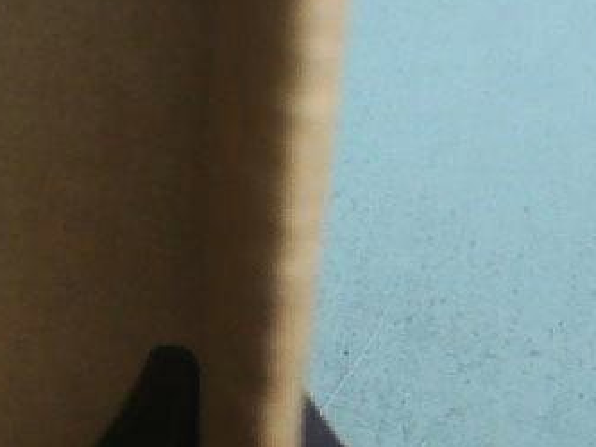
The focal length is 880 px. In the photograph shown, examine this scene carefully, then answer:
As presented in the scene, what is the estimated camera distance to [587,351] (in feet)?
1.404

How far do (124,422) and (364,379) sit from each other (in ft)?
1.016

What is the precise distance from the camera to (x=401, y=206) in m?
0.432

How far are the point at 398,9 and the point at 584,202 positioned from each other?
0.136 m

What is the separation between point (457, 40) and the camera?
474mm

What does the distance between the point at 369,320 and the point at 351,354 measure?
0.060 feet

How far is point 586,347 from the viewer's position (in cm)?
42.8

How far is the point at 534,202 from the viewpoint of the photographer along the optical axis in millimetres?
449

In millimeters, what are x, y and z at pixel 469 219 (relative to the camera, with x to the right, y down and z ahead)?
(82, -3, 438)

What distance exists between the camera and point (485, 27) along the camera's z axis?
1.576 feet

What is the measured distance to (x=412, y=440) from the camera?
0.394 metres

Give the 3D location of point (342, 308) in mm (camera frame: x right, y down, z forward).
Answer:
(20, 38, 407)

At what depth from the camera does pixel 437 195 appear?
438 mm

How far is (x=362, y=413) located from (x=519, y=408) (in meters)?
0.072

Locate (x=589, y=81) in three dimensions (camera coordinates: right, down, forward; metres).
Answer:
(0.152, -0.075, 0.482)

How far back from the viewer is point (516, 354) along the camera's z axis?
419 millimetres

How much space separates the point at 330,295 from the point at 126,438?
318 mm
